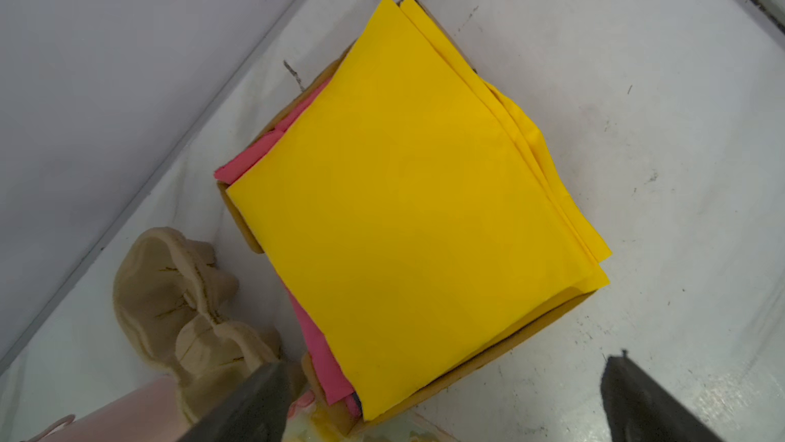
(1) Tell me whether the jaws would still fall short of the yellow napkins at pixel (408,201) once pushed 20 centimetres along their axis.
Solution: no
(2) I need to center on the yellow napkins. Shift left or right?
Solution: left
